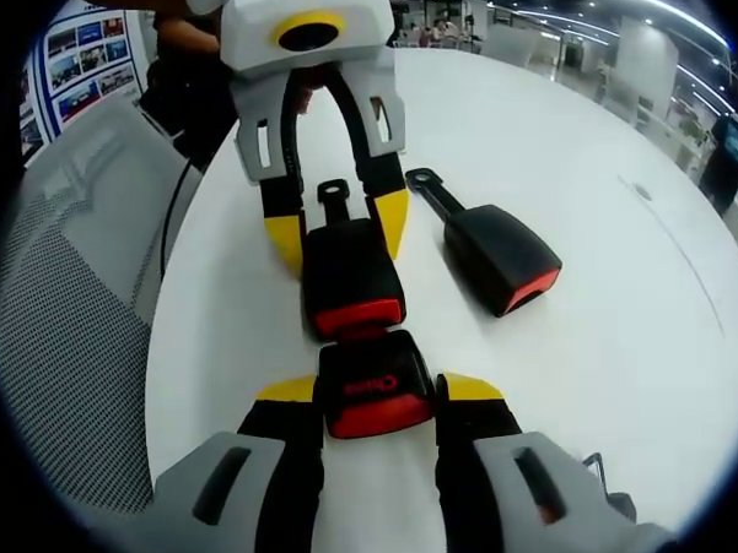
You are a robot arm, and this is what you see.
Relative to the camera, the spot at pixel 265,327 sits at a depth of 15.0cm.
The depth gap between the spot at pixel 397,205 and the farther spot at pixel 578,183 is 7.4cm.
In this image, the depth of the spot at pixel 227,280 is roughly 17.5cm.
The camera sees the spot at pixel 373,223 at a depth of 16.1cm.
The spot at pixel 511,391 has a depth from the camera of 11.4cm.
